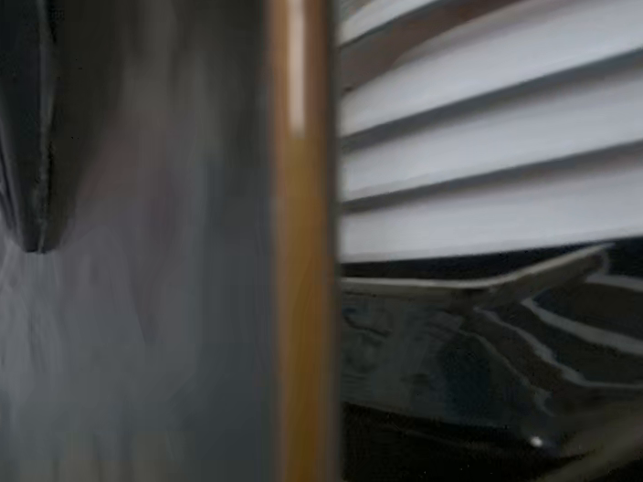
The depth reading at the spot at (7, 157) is 3.9 in.
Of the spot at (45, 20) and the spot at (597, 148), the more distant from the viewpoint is the spot at (597, 148).
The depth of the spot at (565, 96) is 7.1 in.
